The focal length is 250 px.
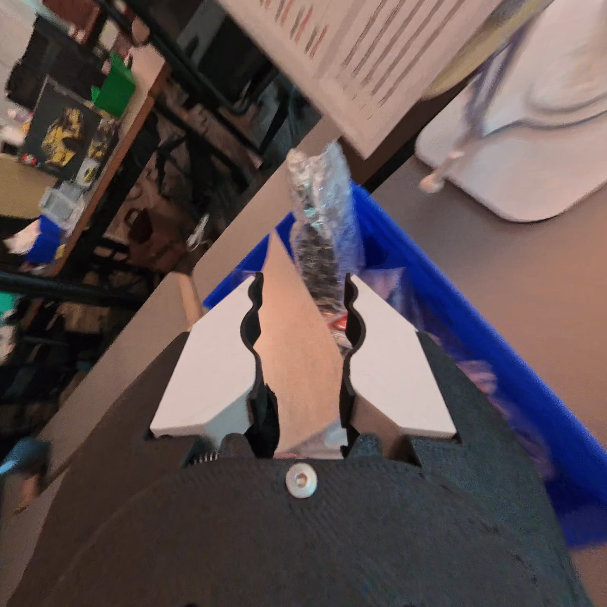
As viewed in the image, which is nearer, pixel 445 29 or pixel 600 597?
pixel 445 29

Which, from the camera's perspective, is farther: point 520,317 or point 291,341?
point 520,317

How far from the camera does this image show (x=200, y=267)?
506 mm

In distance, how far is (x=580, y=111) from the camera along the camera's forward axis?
21.4 centimetres

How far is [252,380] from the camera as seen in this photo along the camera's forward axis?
0.074m

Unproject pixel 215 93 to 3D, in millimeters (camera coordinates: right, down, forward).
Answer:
(-341, -816, 988)

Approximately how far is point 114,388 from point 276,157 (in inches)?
59.56

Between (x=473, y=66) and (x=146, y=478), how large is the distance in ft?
0.672

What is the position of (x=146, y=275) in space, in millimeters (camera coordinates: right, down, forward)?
(-1345, -238, 2187)

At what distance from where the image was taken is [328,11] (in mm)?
118

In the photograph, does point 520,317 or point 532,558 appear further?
point 520,317

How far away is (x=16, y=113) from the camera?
263.0 cm

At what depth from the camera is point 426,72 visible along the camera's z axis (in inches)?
4.63

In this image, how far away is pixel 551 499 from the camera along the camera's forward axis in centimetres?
16.1

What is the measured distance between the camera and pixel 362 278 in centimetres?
24.2

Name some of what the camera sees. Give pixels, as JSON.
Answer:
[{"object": "blue bin", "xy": [460, 315]}]

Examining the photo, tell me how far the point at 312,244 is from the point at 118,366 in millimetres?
601

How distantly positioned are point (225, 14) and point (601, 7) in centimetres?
111.8
